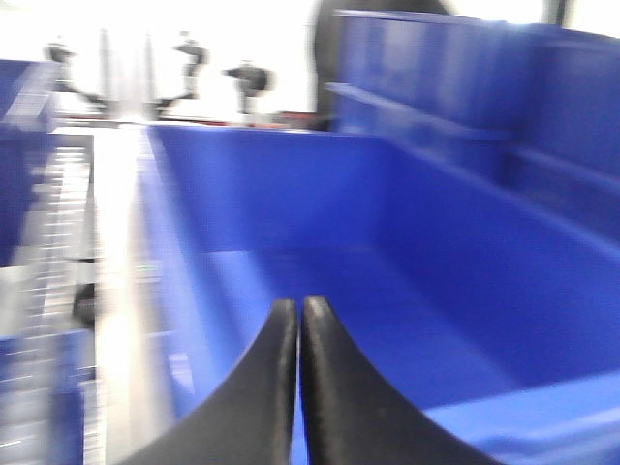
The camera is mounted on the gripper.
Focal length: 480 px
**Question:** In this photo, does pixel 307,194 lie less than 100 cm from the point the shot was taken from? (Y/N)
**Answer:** Y

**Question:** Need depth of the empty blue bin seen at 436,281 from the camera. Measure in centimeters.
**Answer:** The depth is 57.6 cm.

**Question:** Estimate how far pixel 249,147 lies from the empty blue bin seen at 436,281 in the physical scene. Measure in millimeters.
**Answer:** I'd say 285 mm.

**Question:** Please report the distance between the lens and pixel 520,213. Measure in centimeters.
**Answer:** It's 45.1 cm away.

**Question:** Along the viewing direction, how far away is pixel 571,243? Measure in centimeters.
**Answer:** 40.4 cm.

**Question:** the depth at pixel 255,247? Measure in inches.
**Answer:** It's 25.7 in away.

